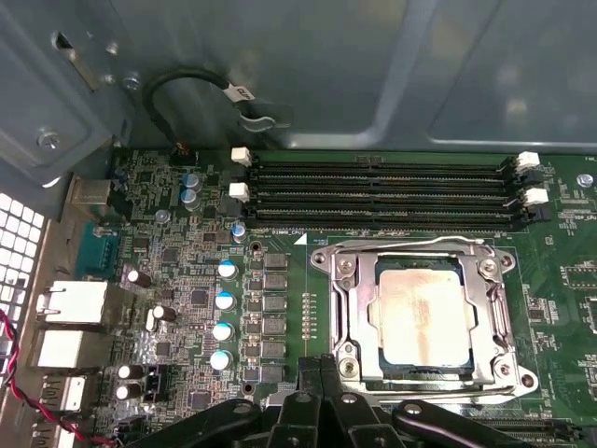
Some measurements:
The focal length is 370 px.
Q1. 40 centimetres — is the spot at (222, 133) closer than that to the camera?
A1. yes

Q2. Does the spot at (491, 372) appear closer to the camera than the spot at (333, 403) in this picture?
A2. no

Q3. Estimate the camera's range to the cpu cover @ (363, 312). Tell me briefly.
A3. Estimated at 17.1 centimetres.

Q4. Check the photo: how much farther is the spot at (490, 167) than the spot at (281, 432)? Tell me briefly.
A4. Something like 11.5 centimetres.

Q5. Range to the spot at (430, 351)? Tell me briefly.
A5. 16.3 centimetres.

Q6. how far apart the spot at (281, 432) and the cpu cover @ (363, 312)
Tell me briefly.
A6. Looks like 9.4 centimetres.

